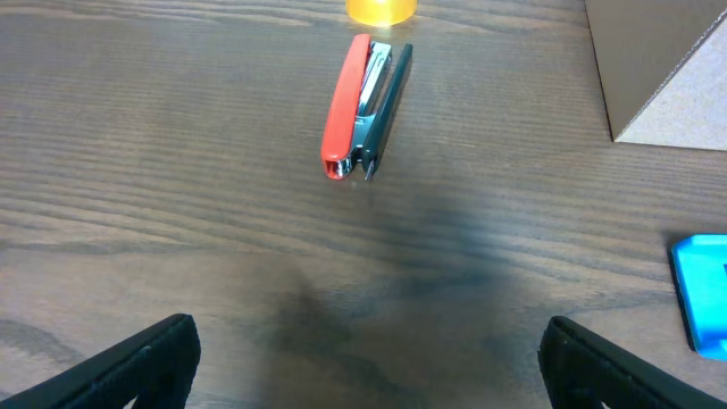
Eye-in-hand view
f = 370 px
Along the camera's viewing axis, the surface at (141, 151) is 22.7 cm out.
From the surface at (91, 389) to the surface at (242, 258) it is 13.1 cm.
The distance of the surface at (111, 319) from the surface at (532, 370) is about 19.9 cm.
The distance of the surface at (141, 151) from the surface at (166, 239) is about 6.7 cm.
